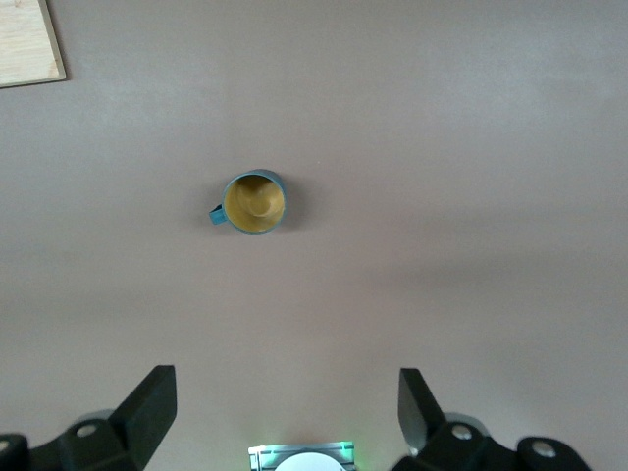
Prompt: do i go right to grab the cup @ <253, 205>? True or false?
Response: false

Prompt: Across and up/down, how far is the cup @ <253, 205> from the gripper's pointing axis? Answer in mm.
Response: left 82, up 59

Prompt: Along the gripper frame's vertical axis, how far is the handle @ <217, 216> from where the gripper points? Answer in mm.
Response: up 47

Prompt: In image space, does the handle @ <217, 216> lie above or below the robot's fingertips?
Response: above

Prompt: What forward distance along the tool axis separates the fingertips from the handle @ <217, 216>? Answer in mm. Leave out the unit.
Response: 356

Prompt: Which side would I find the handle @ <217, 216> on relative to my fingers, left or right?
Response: left

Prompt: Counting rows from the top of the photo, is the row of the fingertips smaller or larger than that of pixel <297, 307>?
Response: larger

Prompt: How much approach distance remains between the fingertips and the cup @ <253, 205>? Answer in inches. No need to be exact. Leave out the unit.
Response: 17

